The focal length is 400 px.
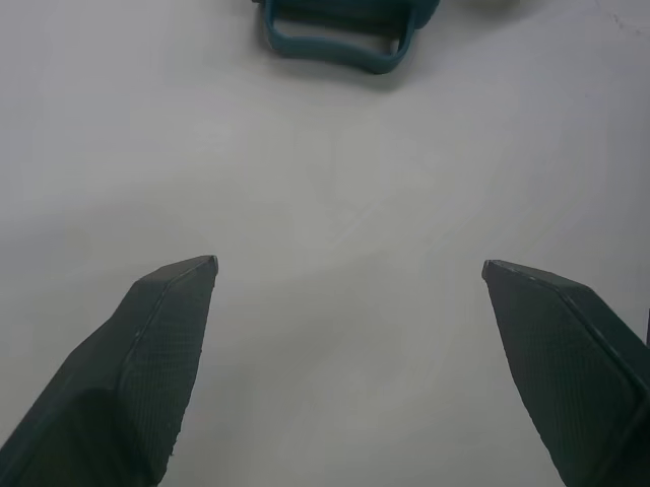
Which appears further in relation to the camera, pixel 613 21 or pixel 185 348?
pixel 613 21

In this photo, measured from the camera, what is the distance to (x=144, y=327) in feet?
0.21

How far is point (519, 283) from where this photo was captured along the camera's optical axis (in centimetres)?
8.4

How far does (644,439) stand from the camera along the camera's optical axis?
0.06 meters

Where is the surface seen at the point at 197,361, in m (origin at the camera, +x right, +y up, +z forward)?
(-0.027, -0.025, 0.084)

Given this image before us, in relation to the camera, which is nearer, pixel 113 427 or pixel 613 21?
pixel 113 427

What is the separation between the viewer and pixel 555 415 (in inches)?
2.77

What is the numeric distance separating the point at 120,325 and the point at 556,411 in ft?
0.25

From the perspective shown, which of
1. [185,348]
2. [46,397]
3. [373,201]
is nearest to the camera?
[46,397]

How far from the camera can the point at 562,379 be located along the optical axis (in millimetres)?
69

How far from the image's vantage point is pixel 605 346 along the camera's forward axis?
0.202ft

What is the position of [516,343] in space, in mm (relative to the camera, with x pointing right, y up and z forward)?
(41, -21, 85)

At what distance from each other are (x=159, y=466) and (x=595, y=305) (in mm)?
80

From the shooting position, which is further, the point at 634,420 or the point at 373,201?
the point at 373,201

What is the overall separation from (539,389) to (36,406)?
8.4 centimetres

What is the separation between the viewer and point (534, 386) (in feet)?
0.25

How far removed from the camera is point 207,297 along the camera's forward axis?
0.305ft

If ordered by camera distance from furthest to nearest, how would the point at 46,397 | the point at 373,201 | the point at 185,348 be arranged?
the point at 373,201 → the point at 185,348 → the point at 46,397

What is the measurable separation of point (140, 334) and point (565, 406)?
2.85 inches

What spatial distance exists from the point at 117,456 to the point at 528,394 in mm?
75

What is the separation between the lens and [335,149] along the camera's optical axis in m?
0.18

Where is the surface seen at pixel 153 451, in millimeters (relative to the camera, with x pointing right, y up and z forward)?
(-28, -34, 64)

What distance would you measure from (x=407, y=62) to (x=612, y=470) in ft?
0.64
